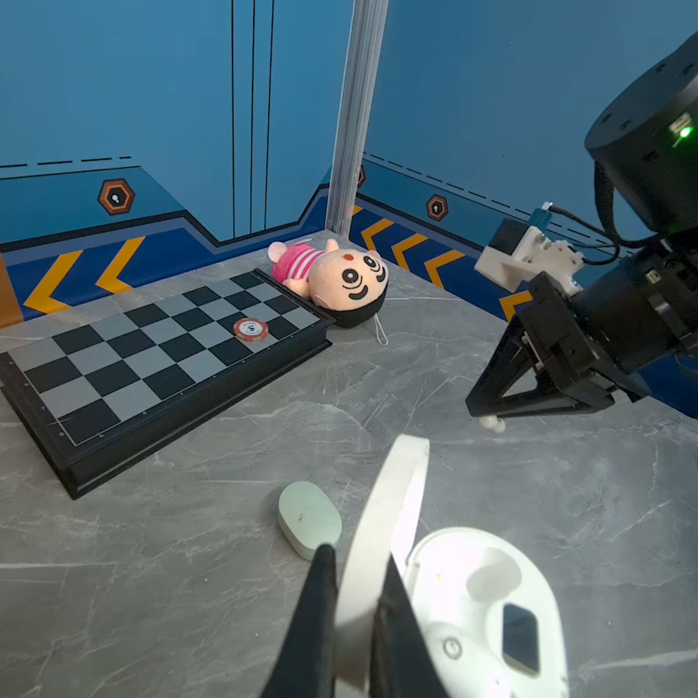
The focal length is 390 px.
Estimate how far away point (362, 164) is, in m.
0.818
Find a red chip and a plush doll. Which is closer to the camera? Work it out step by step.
Red chip: at (252, 330), depth ≈ 46.0 cm
Plush doll: at (338, 277), depth ≈ 52.1 cm
Depths: 46.0 < 52.1
Answer: red chip
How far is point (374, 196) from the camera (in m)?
0.825
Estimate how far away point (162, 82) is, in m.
0.496
